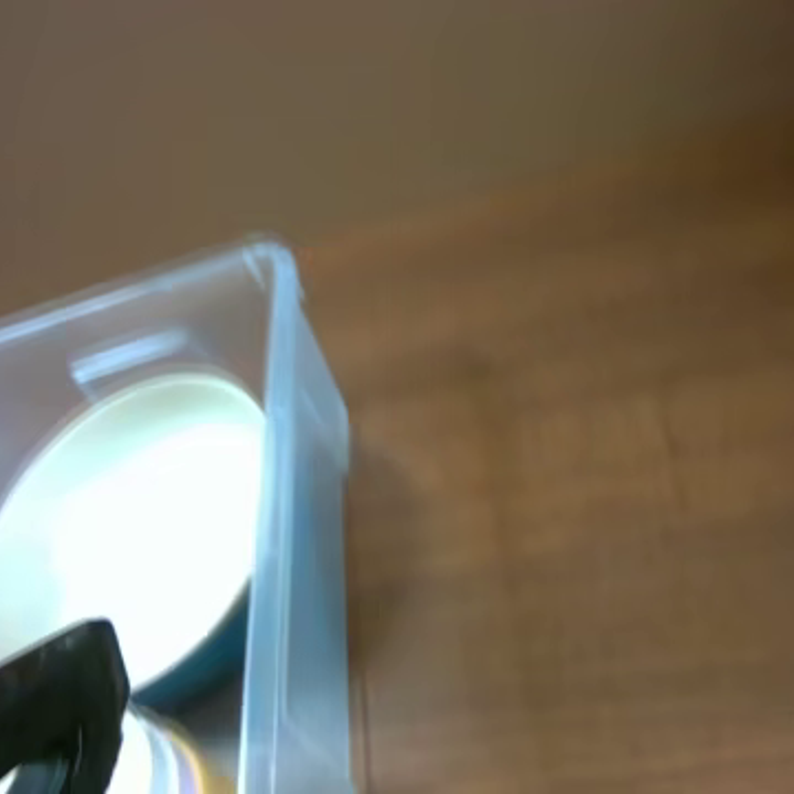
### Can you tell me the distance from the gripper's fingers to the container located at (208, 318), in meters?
0.43 meters

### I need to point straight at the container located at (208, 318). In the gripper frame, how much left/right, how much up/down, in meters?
0.18 meters left / 0.08 meters down

